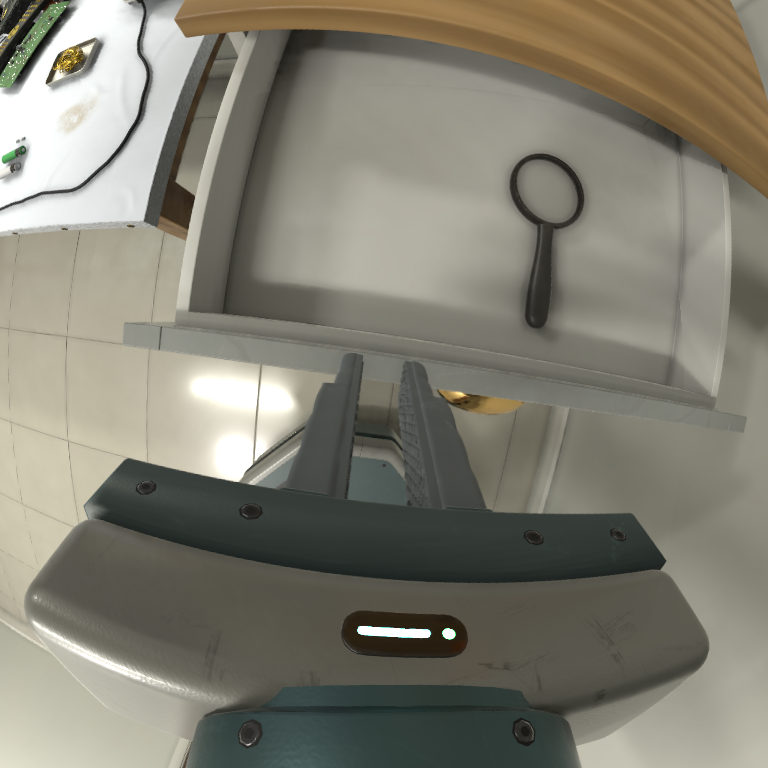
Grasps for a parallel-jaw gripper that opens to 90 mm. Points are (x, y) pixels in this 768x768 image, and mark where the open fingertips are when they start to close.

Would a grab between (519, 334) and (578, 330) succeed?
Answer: No

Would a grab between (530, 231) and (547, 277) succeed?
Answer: No

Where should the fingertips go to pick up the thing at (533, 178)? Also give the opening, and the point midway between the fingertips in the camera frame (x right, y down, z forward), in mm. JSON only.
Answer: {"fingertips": [[523, 237], [570, 239]], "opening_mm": 56, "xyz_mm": [166, -148, 344]}

